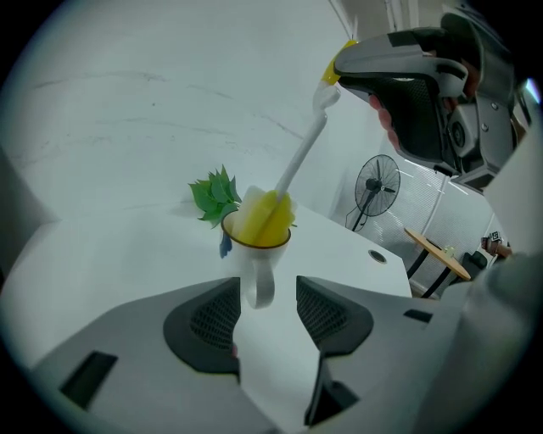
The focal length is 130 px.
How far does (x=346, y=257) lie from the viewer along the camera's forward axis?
30.2 cm

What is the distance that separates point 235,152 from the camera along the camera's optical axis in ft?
1.283

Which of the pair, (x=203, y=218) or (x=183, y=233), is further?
(x=203, y=218)

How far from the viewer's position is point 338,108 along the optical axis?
2.335ft

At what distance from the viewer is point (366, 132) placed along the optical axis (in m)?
1.617

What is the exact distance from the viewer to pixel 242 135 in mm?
376

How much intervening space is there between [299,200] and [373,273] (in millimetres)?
670

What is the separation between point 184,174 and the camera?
312 millimetres

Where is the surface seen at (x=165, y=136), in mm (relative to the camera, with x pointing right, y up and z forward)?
(-257, 196, 230)

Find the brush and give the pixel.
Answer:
(297, 160)

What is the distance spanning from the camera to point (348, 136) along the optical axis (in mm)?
1076

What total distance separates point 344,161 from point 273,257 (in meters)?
1.621

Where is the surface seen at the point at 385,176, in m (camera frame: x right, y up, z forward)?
(1.476, 0.510, 1.298)

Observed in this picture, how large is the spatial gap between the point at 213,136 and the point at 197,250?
31.3cm

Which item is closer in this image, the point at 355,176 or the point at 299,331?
the point at 299,331

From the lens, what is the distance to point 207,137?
0.307m

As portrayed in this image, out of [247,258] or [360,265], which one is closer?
[247,258]

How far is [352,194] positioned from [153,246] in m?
2.247
